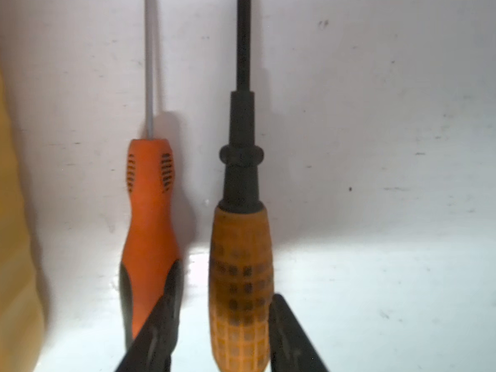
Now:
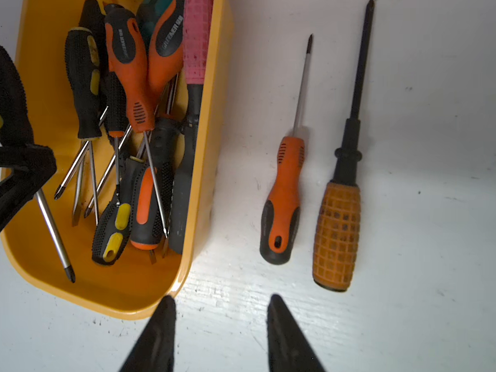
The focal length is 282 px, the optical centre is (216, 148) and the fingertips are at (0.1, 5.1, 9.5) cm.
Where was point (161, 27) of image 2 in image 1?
out of view
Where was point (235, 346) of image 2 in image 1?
out of view
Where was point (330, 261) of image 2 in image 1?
[233, 343]
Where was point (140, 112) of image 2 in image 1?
out of view
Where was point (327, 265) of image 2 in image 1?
[229, 349]
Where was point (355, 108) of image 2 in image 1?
[243, 71]
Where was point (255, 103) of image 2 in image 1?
[75, 83]
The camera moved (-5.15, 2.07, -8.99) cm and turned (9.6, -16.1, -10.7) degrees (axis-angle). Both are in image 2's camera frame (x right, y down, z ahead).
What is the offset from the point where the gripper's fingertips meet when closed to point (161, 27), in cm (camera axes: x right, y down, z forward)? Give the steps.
Same point in image 1: out of view, so can't triangulate
Depth ≈ 20.3 cm
Right of the camera ≈ -3.9 cm
Down from the camera ≈ -8.1 cm
From the fingertips = (right, down, depth) − fingertips = (-3.9, -8.1, 20.3) − (0.1, 5.1, 9.5) = (-4.0, -13.2, 10.8) cm
Would the fingertips close on that exact spot? no
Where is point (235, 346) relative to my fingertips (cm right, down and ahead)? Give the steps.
Same point in image 1: out of view, so can't triangulate
Depth ≈ 22.1 cm
Right of the camera ≈ 1.5 cm
Down from the camera ≈ 14.5 cm
From the fingertips = (right, down, depth) − fingertips = (1.5, 14.5, 22.1) − (0.1, 5.1, 9.5) = (1.4, 9.4, 12.6) cm
Would the fingertips close on that exact spot? no
